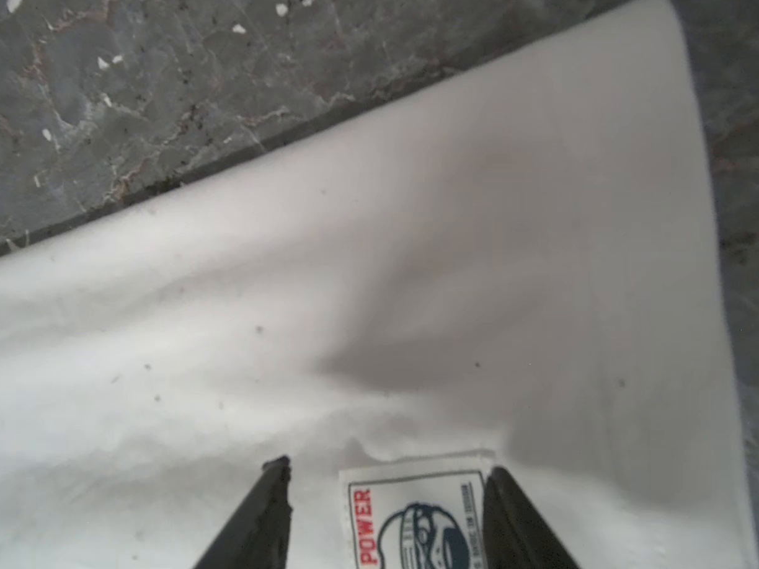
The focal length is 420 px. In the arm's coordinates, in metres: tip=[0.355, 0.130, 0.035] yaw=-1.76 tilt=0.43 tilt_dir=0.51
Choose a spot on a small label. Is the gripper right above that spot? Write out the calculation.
Small label: at (415, 503)
Where the gripper would land: (403, 438)
Gap right in the picture ≈ 0.004 m
Gap up in the picture ≈ -0.015 m
Picture right, in the arm's axes = (cos(yaw), sin(yaw)) = (cos(-1.76), sin(-1.76)) = (-0.188, -0.982)
Picture up, in the arm's axes = (-sin(yaw), cos(yaw)) = (0.982, -0.188)
Move = gap right * picture right + gap up * picture up = 0.004 * (-0.188, -0.982) + (-0.015) * (0.982, -0.188) = (-0.015, -0.001) m
Goal = tip + move = (0.355, 0.130) + (-0.015, -0.001) = (0.340, 0.129) m
Distance to move = sqrt((-0.015)^2 + (-0.001)^2) = 0.015 m
Lined up (within 0.02 m)? 0.015 < 0.02, so yes
